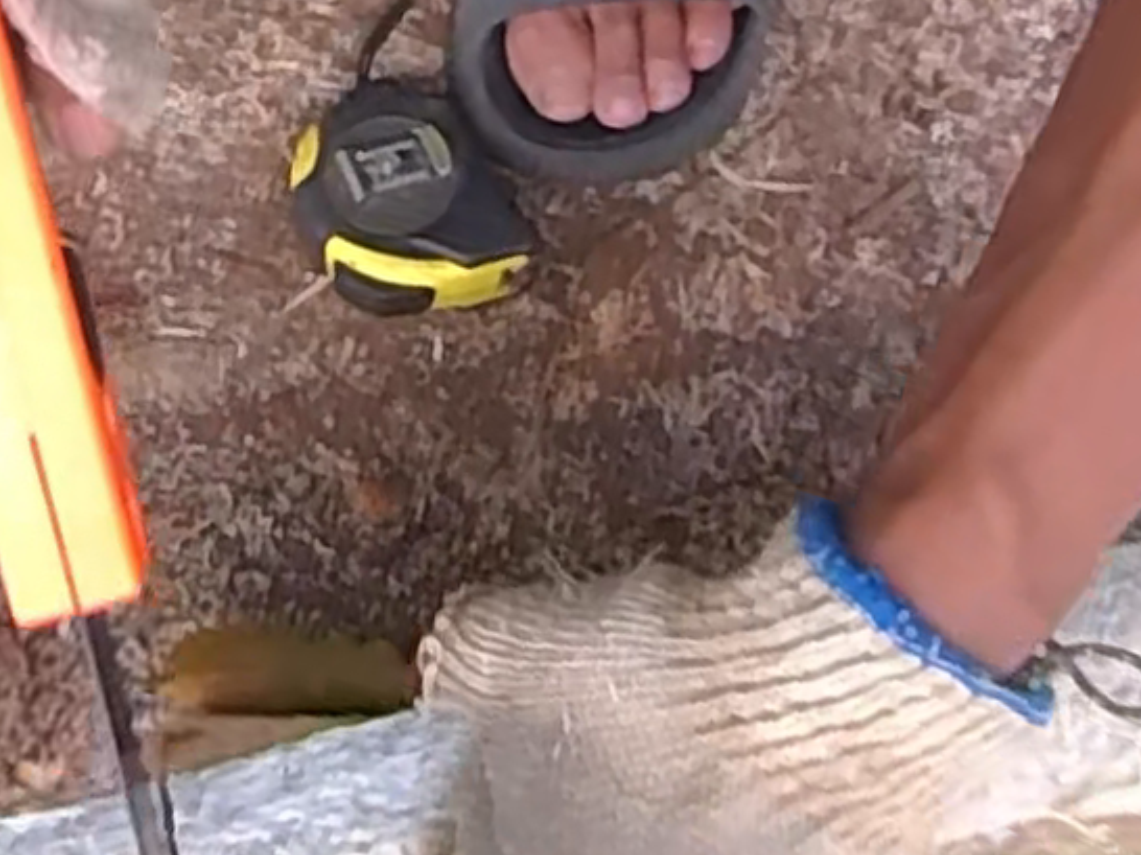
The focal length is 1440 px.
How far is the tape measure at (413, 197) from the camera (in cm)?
49.1
